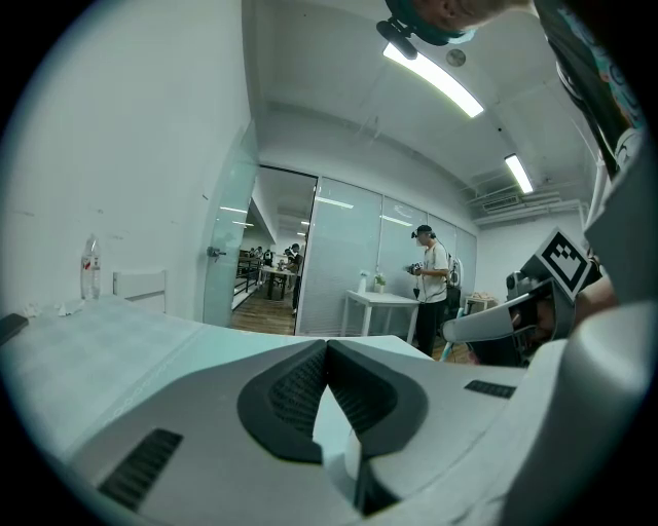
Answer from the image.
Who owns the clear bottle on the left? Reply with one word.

Unknown

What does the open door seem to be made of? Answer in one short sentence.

It seems to be made of glass.

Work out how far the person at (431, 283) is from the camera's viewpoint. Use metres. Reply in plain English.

The person at (431, 283) appears at a camera distance of 1.64 m.

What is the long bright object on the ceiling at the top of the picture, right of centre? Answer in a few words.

A ceiling light

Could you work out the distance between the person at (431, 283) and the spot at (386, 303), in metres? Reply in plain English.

The Euclidean distance from the person at (431, 283) to the spot at (386, 303) measures 0.64 m.

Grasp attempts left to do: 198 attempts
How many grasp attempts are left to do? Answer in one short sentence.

There are 198 grasp attempts left to do.

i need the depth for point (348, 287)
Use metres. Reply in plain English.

From the viewpoint of this photo, point (348, 287) is 2.20 m away.

